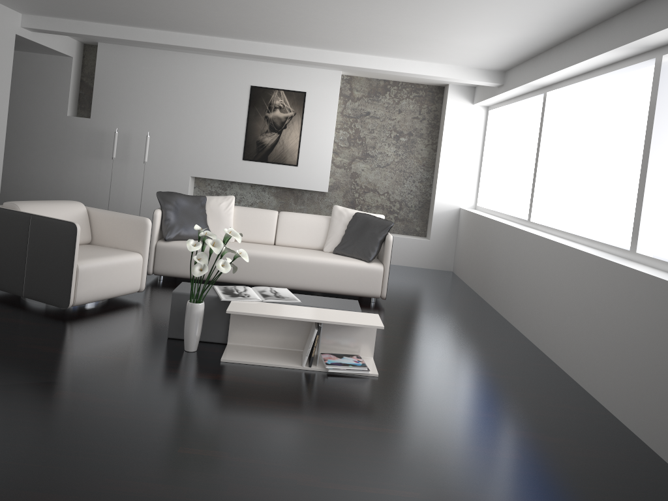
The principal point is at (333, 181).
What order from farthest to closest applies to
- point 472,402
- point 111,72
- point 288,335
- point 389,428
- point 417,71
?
1. point 111,72
2. point 417,71
3. point 288,335
4. point 472,402
5. point 389,428

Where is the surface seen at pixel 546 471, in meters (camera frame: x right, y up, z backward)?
(0.96, -1.32, -2.61)

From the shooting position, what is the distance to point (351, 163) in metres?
7.99

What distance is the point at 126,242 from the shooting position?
468 centimetres

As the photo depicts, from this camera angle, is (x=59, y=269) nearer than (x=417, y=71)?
Yes

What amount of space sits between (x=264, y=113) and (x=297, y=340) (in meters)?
4.41

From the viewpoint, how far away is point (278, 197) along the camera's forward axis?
7998 mm

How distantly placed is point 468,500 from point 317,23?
3988 mm

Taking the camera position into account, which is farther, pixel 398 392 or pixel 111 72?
pixel 111 72

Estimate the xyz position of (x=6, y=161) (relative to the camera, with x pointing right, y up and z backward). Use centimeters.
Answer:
(-437, 27, -767)

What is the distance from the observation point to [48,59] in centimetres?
764

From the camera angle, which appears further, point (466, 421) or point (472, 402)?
point (472, 402)

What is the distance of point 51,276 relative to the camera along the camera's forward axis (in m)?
4.04

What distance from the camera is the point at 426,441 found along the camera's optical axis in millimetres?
2767

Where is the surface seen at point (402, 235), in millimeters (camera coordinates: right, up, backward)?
(937, -746, -7898)

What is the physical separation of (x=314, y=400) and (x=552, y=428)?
4.22 ft

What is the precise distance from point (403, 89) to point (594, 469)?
591 cm

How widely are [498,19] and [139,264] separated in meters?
3.38

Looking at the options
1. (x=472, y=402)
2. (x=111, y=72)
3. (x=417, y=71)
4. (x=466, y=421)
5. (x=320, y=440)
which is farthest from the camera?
(x=111, y=72)

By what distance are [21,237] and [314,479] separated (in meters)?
2.97

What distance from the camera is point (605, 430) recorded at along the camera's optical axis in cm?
314

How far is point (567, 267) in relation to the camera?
423 cm

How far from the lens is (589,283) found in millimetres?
3854
